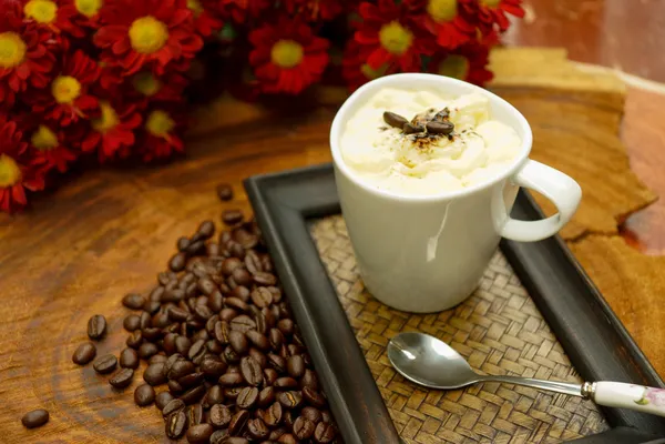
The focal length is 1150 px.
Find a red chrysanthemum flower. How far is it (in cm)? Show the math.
Pixel: (287, 56)
Opposite edges: (254, 49), (327, 63)
Size in the image = sqrt((327 - 254)^2 + (63 - 49)^2) = 74 px
True size: about 4.1 cm
Distance from the camera = focal length * true size / size in the image = 1150 * 4.1 / 74 = 63.7 cm
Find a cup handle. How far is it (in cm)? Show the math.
Pixel: (551, 191)
Opposite edges: (525, 241), (558, 170)
Size in the image = sqrt((558 - 525)^2 + (241 - 170)^2) = 78 px
True size: about 3.3 cm
Distance from the camera = focal length * true size / size in the image = 1150 * 3.3 / 78 = 48.7 cm
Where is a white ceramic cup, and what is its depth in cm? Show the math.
Pixel: (441, 222)
Opposite edges: (355, 249), (559, 171)
Size in the image = sqrt((559 - 355)^2 + (249 - 171)^2) = 218 px
True size: about 9.6 cm
Distance from the camera = focal length * true size / size in the image = 1150 * 9.6 / 218 = 50.6 cm
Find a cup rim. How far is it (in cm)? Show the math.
Pixel: (430, 80)
Opposite edges: (330, 129), (532, 142)
Size in the image = sqrt((532 - 330)^2 + (142 - 129)^2) = 202 px
True size: about 9.0 cm
Distance from the camera = focal length * true size / size in the image = 1150 * 9.0 / 202 = 51.2 cm
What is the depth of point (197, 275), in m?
0.576
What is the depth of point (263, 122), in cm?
66.3
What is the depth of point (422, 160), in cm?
49.2
